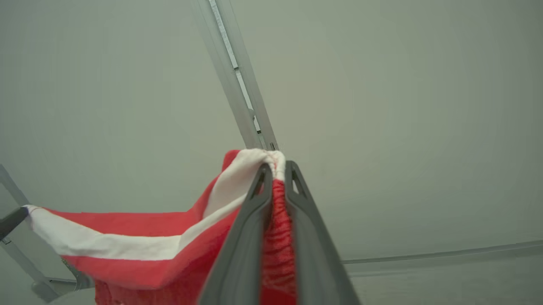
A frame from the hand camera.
**Question:** Is the spot at (45,159) at a shallower depth than the spot at (403,73)? True or false?
**Answer:** false

**Question:** Is the spot at (211,133) at a shallower depth than the spot at (50,200)? True or false?
**Answer:** true

**Question:** How far is the spot at (417,234) from me, looking through this camera (inches)?
**Answer:** Roughly 20.9 in.

**Question:** How far does the spot at (135,46) lie from the point of view of this shot (inches)?
**Answer:** 18.9 in.

**Question:** Find the distance between the spot at (124,65) and the camera. (Unit: inches)
**Answer:** Maybe 19.8 in.

**Question:** Measure the spot at (135,46) to the spot at (403,73), straight line. (Unit: inches)
**Answer:** About 23.4 in, straight-line.

